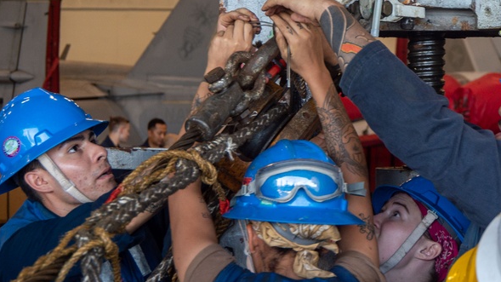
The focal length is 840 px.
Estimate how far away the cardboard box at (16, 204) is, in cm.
1057.8
